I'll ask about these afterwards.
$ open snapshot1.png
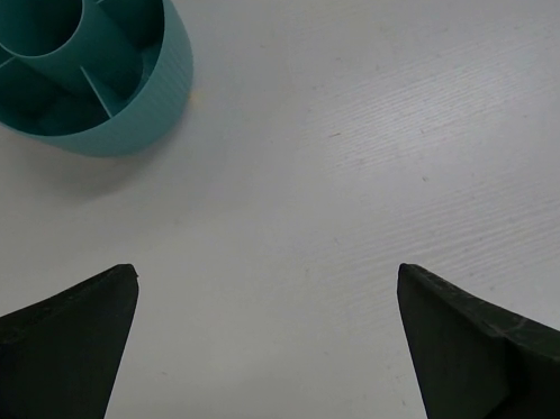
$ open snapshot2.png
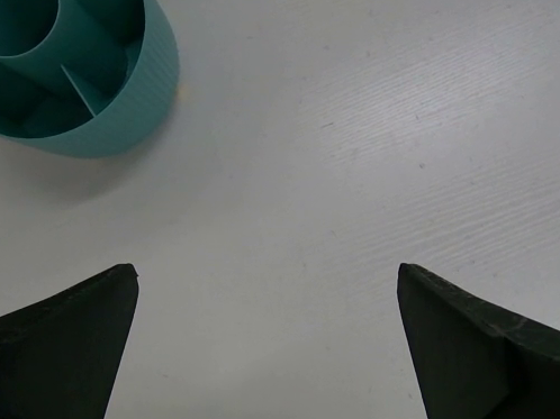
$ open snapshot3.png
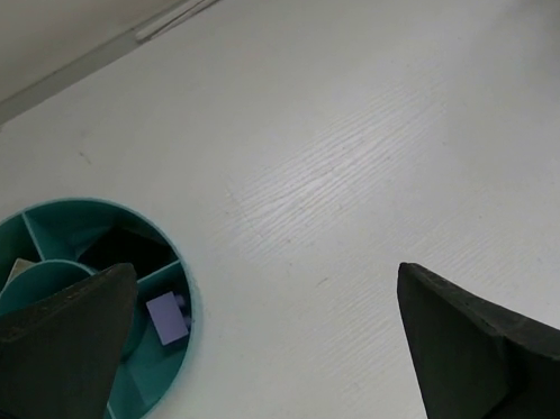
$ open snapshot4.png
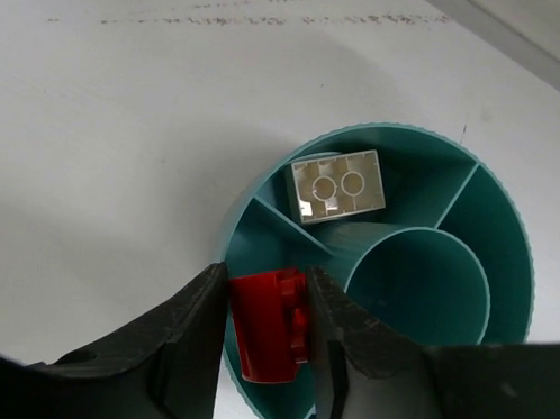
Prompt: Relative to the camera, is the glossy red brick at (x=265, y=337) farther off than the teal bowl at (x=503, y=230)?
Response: No

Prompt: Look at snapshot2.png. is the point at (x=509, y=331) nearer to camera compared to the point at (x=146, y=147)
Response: Yes

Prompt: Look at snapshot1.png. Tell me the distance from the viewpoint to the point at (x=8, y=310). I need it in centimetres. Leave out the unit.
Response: 37.6

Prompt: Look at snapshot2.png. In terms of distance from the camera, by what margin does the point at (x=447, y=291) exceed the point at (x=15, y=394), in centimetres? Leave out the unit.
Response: 2.9

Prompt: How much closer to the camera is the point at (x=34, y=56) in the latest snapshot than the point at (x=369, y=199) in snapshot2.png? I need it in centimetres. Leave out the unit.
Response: 10.6

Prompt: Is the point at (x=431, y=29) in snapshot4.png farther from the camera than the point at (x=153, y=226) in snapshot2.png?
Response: No

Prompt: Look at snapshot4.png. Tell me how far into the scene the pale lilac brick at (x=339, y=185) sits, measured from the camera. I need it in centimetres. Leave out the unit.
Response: 23.4

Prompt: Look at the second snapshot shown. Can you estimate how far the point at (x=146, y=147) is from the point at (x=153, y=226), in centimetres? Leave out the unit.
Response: 6.6

